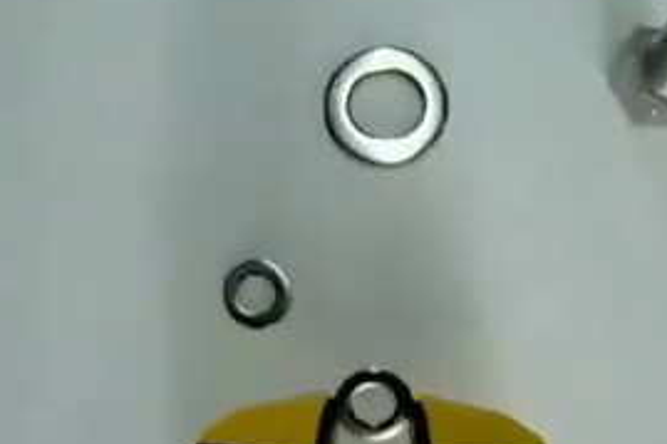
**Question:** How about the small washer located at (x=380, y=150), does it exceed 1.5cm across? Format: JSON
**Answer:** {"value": true}

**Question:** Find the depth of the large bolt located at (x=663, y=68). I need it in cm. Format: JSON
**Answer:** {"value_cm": 13.1}

